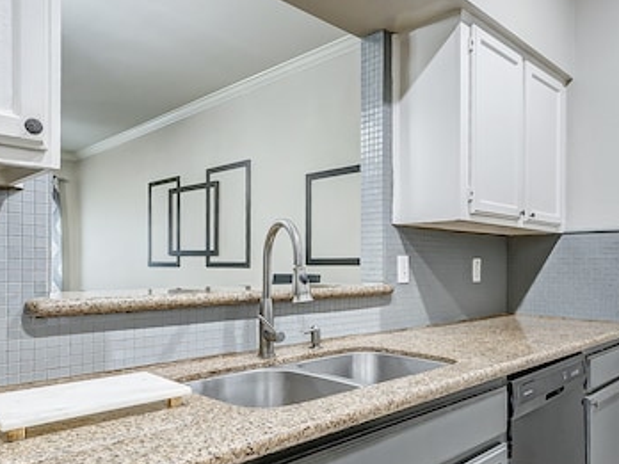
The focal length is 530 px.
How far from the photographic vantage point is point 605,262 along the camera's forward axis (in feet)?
7.94

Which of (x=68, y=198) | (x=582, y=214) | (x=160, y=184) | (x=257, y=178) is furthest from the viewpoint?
(x=68, y=198)

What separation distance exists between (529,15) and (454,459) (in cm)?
189

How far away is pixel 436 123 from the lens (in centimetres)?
205

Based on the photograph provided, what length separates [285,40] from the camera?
10.9ft

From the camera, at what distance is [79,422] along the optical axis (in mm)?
935

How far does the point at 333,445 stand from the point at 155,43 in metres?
3.13

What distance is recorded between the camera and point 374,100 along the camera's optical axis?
7.23ft

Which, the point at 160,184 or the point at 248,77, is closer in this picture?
the point at 248,77

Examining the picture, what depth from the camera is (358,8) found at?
197cm

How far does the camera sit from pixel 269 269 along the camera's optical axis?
5.21 feet

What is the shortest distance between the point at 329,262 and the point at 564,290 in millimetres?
1424

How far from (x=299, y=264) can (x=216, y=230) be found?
10.1 feet

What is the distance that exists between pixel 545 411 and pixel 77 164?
6.66 metres

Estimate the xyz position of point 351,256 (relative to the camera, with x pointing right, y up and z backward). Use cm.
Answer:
(27, -16, -325)

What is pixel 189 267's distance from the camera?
483 centimetres

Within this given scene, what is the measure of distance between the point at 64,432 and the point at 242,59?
3.17 metres

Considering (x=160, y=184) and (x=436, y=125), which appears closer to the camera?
(x=436, y=125)

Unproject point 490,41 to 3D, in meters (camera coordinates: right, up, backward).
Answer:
(0.72, 0.75, -2.09)

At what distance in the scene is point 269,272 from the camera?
1582 millimetres

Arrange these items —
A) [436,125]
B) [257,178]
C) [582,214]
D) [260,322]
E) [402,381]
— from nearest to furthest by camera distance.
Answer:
[402,381]
[260,322]
[436,125]
[582,214]
[257,178]

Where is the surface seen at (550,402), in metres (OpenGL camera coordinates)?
(0.78, -0.56, -1.62)
